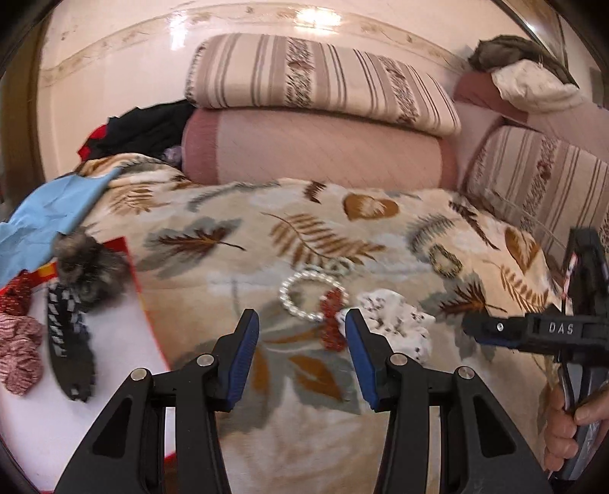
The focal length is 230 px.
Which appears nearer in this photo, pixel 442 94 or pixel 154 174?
pixel 154 174

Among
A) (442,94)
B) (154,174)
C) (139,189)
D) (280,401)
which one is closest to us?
(280,401)

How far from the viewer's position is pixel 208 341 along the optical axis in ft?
0.591

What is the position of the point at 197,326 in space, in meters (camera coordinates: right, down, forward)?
(-0.095, 0.065, 0.190)

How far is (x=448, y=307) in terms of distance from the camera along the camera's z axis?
0.792 ft

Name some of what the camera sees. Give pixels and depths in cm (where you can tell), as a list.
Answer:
- leaf-patterned blanket (236, 288): 23.1 cm
- pearl bracelet (300, 298)
- white spotted scrunchie (396, 323): 18.5 cm
- checked black-and-white band (66, 338)
- fur pom tie (88, 266)
- pink bolster (315, 148): 51.5 cm

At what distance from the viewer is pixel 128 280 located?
8.11 inches

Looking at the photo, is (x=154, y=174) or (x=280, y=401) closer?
(x=280, y=401)

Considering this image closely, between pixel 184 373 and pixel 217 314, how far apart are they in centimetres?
14.3

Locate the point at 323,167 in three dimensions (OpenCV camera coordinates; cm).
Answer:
(4.9, -21.0, 53.7)

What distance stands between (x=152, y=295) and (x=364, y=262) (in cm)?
25.2

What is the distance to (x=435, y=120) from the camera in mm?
472

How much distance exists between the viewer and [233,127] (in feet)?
1.539

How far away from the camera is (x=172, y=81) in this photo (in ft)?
1.779

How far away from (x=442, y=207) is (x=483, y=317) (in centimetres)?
43.8

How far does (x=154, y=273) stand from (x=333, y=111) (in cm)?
49.2

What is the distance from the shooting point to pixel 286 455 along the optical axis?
0.113 metres

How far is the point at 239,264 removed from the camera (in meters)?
0.261
